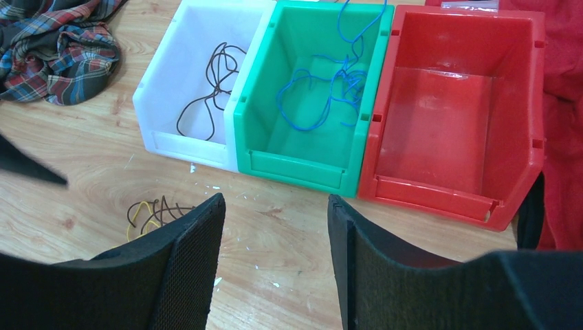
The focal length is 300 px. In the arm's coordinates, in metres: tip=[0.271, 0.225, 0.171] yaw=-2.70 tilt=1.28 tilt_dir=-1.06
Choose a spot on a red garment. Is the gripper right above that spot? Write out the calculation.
Red garment: at (562, 235)
Spot straight below the gripper: (317, 244)
Error right in the picture ≈ 0.190 m
Error up in the picture ≈ -0.003 m
Picture right, in the arm's axes = (cos(yaw), sin(yaw)) = (cos(-2.70), sin(-2.70)) = (-0.904, -0.427)
Picture up, in the arm's axes = (-sin(yaw), cos(yaw)) = (0.427, -0.904)
Move = error right × picture right + error up × picture up = 0.190 × (-0.904, -0.427) + (-0.003) × (0.427, -0.904) = (-0.173, -0.078) m
Goal = tip + move = (0.271, 0.225) + (-0.173, -0.078) = (0.098, 0.147) m
Distance to move = √((-0.173)² + (-0.078)²) = 0.190 m
Lined up (within 0.02 m)? 0.190 ≥ 0.02, so no
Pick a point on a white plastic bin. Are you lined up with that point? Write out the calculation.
White plastic bin: at (209, 23)
Spot straight below the gripper: (317, 244)
Error right in the picture ≈ -0.116 m
Error up in the picture ≈ 0.258 m
Picture right, in the arm's axes = (cos(yaw), sin(yaw)) = (cos(-2.70), sin(-2.70)) = (-0.904, -0.427)
Picture up, in the arm's axes = (-sin(yaw), cos(yaw)) = (0.427, -0.904)
Move = error right × picture right + error up × picture up = -0.116 × (-0.904, -0.427) + 0.258 × (0.427, -0.904) = (0.215, -0.184) m
Goal = tip + move = (0.271, 0.225) + (0.215, -0.184) = (0.486, 0.041) m
Distance to move = √(0.215² + (-0.184)²) = 0.283 m
Lined up (within 0.02 m)? 0.283 ≥ 0.02, so no
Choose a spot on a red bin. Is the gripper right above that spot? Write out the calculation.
Red bin: at (452, 163)
Spot straight below the gripper: (317, 244)
Error right in the picture ≈ 0.137 m
Error up in the picture ≈ 0.074 m
Picture right, in the arm's axes = (cos(yaw), sin(yaw)) = (cos(-2.70), sin(-2.70)) = (-0.904, -0.427)
Picture up, in the arm's axes = (-sin(yaw), cos(yaw)) = (0.427, -0.904)
Move = error right × picture right + error up × picture up = 0.137 × (-0.904, -0.427) + 0.074 × (0.427, -0.904) = (-0.092, -0.125) m
Goal = tip + move = (0.271, 0.225) + (-0.092, -0.125) = (0.179, 0.100) m
Distance to move = √((-0.092)² + (-0.125)²) = 0.155 m
Lined up (within 0.02 m)? 0.155 ≥ 0.02, so no
